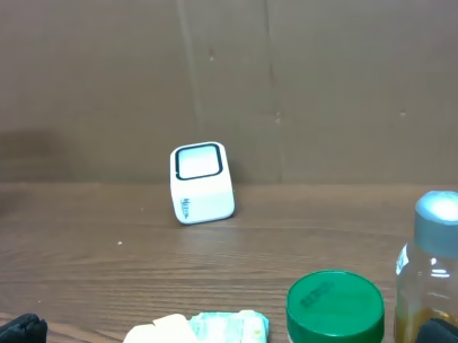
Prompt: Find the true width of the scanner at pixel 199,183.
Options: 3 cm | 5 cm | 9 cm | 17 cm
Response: 9 cm

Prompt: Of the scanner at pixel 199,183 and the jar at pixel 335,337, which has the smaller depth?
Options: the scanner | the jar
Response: the jar

